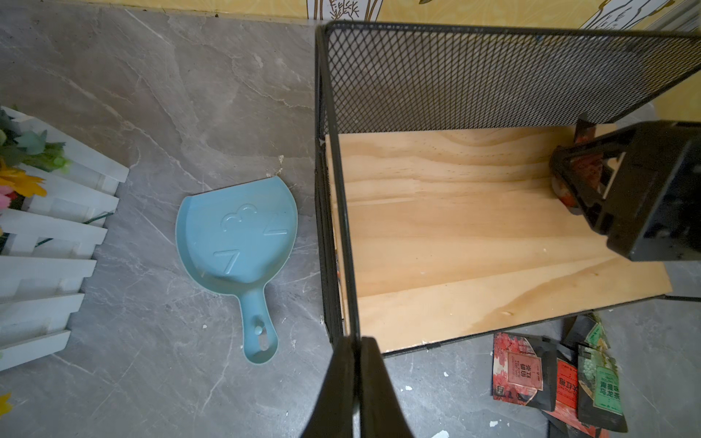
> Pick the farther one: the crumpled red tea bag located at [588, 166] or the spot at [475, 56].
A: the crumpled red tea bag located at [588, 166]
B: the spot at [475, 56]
A: the crumpled red tea bag located at [588, 166]
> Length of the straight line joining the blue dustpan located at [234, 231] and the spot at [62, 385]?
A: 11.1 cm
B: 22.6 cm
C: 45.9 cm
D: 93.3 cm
B: 22.6 cm
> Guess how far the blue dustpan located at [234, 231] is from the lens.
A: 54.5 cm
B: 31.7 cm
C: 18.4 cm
B: 31.7 cm
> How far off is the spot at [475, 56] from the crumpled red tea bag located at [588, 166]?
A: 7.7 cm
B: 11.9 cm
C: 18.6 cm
B: 11.9 cm
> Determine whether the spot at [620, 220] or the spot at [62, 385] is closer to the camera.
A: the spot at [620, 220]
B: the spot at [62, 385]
A: the spot at [620, 220]
